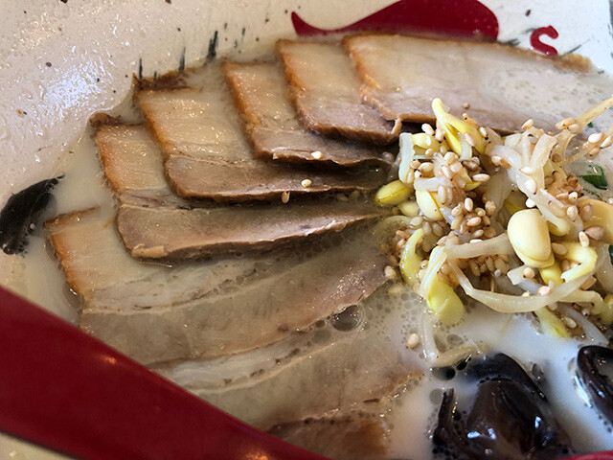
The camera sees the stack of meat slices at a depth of 8 inches.
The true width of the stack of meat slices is 4 inches.
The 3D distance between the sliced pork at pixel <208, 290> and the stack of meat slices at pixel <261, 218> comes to 1 inch.
